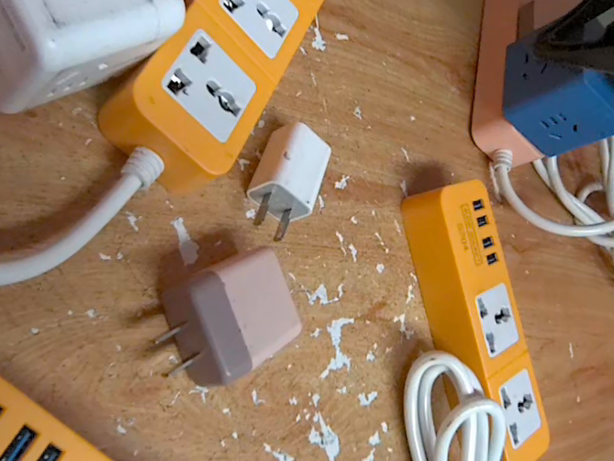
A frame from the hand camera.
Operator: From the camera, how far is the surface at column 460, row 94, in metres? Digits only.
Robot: 0.42
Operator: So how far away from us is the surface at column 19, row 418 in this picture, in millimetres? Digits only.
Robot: 189
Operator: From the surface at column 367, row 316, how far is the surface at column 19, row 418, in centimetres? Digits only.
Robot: 18
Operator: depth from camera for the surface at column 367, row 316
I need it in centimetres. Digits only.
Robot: 33
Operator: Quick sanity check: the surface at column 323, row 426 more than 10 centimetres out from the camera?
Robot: Yes.
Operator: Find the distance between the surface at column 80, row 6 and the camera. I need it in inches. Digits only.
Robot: 8
